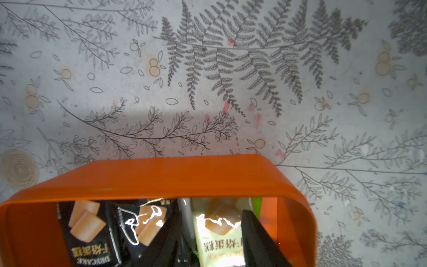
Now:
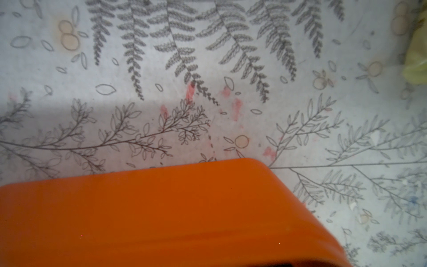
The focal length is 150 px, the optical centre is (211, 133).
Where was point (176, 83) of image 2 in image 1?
[217, 100]
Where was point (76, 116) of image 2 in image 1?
[151, 117]
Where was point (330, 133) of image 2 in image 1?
[327, 143]
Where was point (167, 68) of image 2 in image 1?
[212, 90]
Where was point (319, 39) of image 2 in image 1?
[320, 75]
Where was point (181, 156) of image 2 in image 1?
[216, 150]
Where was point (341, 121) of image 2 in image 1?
[337, 135]
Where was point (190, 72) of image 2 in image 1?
[227, 93]
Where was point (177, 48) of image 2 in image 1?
[220, 77]
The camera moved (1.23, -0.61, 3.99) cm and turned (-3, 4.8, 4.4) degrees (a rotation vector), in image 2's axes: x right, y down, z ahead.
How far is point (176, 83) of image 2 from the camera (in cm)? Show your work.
In image 1: (217, 100)
Lens distortion: small
Without the rotation = (217, 100) rotated by (3, -4.8, -4.4) degrees = (202, 92)
Parallax in x = 202 - 176 = 26 px
Pixels from centre = 202 - 211 = -9 px
Depth = (focal length * move right - pixels from centre * move ahead) / parallax = (150 * 1.23 - (-9) * 3.99) / 26 = (184.5 - (-35.91)) / 26 = 220.41 / 26 = 8.5 cm
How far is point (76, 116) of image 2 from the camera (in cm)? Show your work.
In image 1: (151, 117)
Lens distortion: small
Without the rotation = (151, 117) rotated by (3, -4.8, -4.4) degrees = (134, 114)
Parallax in x = 134 - 76 = 58 px
Pixels from centre = 134 - 211 = -77 px
Depth = (focal length * move right - pixels from centre * move ahead) / parallax = (150 * 1.23 - (-77) * 3.99) / 58 = (184.5 - (-307.23)) / 58 = 491.73 / 58 = 8.5 cm
